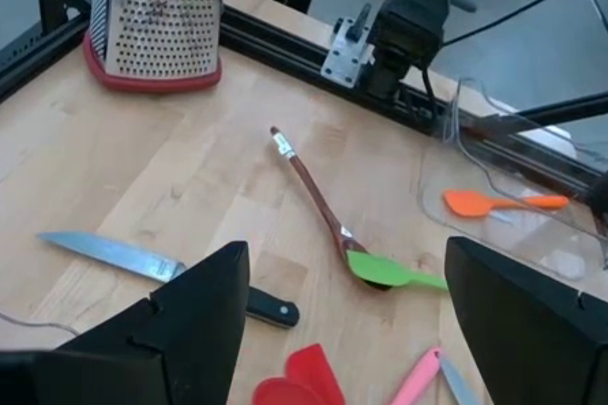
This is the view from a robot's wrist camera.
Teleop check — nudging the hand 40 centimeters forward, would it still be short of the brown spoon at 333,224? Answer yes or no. no
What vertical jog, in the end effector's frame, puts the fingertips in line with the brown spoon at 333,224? 14.7 centimeters down
